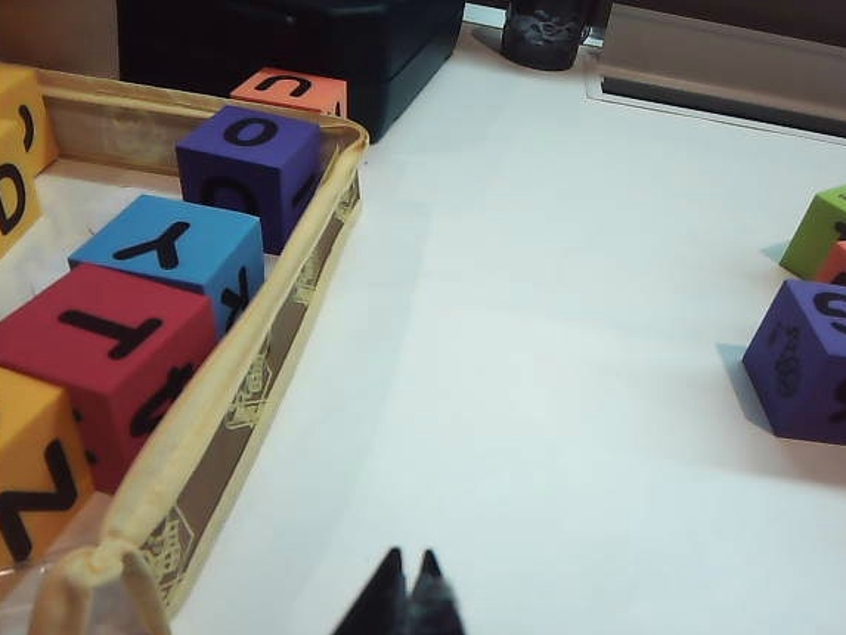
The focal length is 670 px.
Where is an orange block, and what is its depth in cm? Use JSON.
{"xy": [276, 87], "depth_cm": 38.0}
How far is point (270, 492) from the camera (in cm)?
23.5
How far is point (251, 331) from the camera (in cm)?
22.7
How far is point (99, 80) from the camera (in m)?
0.362
